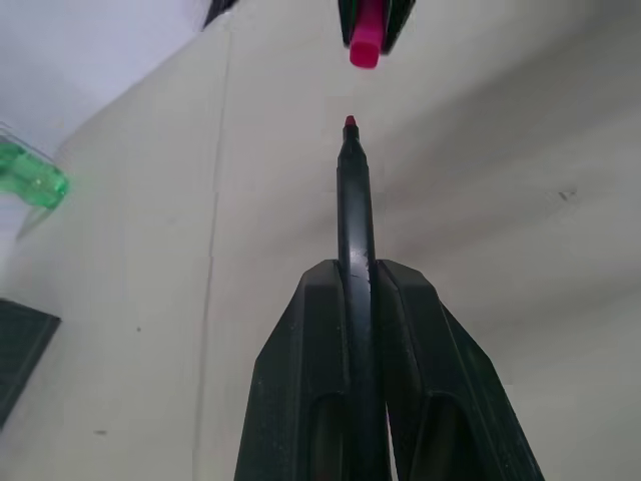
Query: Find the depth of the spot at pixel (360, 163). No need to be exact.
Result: 107 millimeters or so.
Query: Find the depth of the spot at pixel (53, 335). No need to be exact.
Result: 383 millimeters or so.
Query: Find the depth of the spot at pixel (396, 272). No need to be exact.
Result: 83 millimeters or so.
